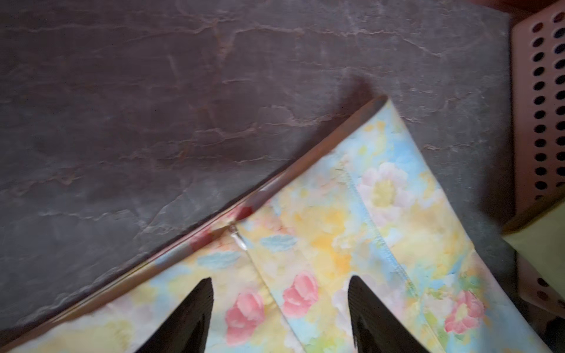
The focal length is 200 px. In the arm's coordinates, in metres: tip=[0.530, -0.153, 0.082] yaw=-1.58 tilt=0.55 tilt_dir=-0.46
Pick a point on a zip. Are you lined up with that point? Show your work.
Zip: at (237, 235)
Going straight down, the gripper lands at: (257, 247)
Offset right in the picture ≈ -0.015 m
Offset up in the picture ≈ 0.009 m
Picture right, in the arm's axes = (cos(yaw), sin(yaw)) = (cos(-1.58), sin(-1.58)) = (-0.009, -1.000)
Picture up, in the arm's axes = (-sin(yaw), cos(yaw)) = (1.000, -0.009)
Move = offset right × picture right + offset up × picture up = -0.015 × (-0.009, -1.000) + 0.009 × (1.000, -0.009) = (0.009, 0.015) m
Goal = tip + move = (0.530, -0.153) + (0.009, 0.015) = (0.539, -0.138) m
Length of the move = √(0.009² + 0.015²) = 0.017 m
Lined up (within 0.02 m)? 0.017 < 0.02, so yes
